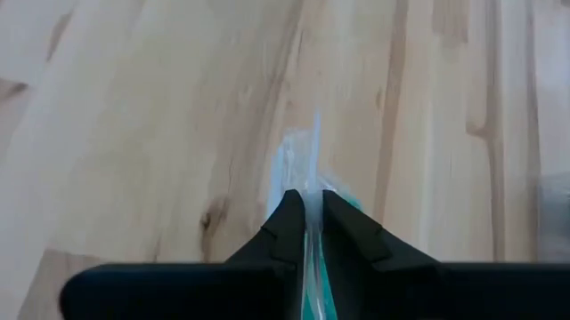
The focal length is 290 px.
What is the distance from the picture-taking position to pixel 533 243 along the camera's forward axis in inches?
10.49

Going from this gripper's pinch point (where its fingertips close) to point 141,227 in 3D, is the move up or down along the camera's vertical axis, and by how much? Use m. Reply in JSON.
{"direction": "down", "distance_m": 0.029}

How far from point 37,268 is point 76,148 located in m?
0.08

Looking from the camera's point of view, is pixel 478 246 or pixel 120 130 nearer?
pixel 120 130

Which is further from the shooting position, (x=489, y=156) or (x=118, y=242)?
(x=489, y=156)

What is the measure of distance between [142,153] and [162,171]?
0.065 ft

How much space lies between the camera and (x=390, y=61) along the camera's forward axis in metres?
0.28

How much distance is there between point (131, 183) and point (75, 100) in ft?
0.24

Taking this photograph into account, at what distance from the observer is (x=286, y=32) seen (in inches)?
10.22

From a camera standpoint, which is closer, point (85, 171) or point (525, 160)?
point (85, 171)

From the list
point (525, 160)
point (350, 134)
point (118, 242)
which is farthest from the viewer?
point (525, 160)

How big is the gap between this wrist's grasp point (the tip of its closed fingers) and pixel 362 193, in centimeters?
14.4

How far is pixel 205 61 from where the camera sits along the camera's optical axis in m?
0.24

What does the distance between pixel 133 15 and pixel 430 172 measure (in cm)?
28.6

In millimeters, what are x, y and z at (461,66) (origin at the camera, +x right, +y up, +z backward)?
(186, 96, -296)

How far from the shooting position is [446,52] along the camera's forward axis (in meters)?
0.30

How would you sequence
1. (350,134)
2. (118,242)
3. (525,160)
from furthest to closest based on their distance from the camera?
(525,160) → (350,134) → (118,242)

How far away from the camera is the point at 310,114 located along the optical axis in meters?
0.25

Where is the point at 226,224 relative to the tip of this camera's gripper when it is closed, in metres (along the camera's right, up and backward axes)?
(-0.051, -0.029, -0.103)

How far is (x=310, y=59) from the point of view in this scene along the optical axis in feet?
0.85

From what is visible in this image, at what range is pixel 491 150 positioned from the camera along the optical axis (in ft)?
0.92

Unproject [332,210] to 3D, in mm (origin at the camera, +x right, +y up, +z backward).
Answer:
(15, -15, -86)

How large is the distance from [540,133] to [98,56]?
0.42 m

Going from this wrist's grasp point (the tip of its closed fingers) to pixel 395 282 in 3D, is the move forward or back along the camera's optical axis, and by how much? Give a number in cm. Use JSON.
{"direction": "back", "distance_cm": 6.0}

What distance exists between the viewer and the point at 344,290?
7.7 cm

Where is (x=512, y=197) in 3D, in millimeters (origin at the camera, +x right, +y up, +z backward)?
(220, -37, -273)

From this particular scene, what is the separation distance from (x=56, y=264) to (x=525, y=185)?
1.302ft
